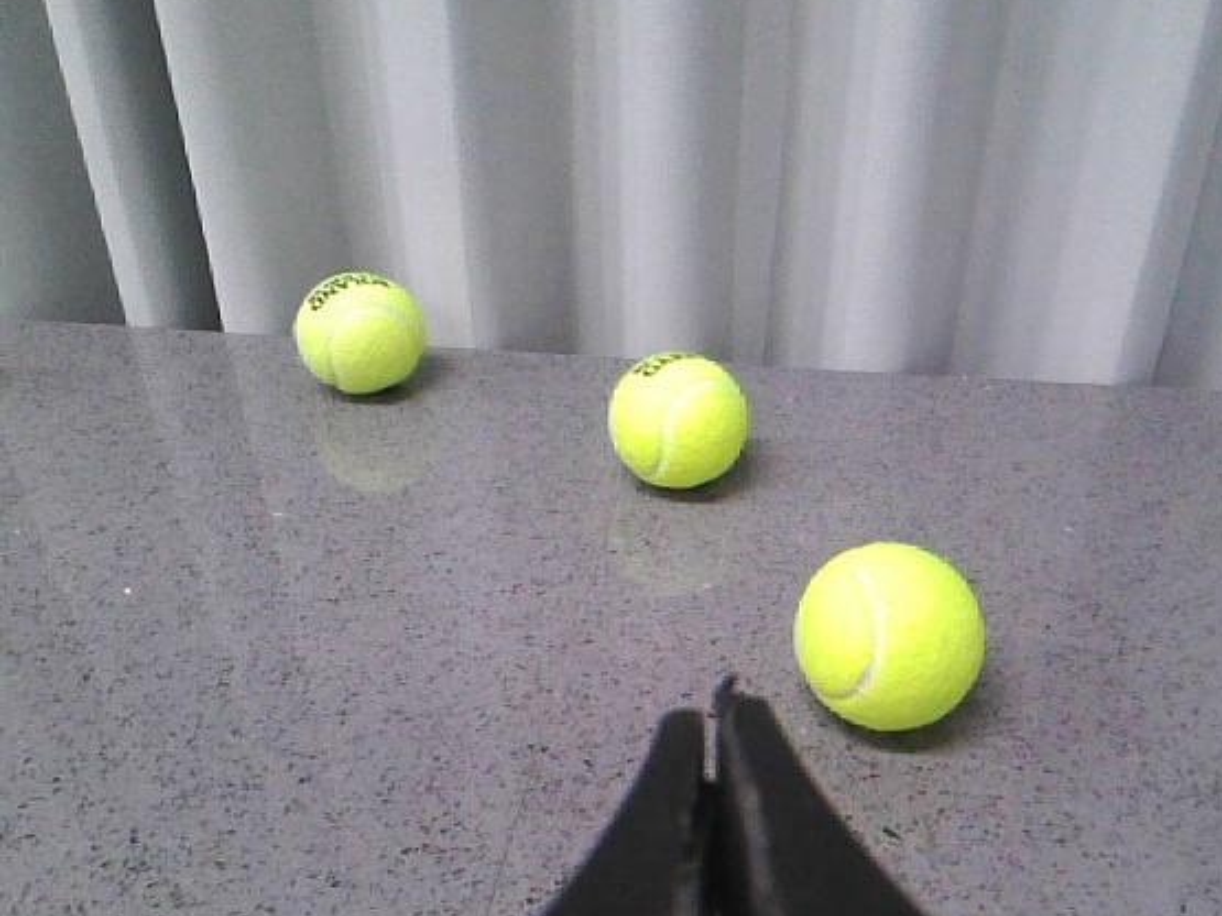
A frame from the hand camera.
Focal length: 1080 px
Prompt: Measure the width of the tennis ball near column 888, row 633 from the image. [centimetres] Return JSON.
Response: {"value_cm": 6.6}

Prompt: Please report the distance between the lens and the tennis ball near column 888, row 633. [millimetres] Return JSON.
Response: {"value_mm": 366}

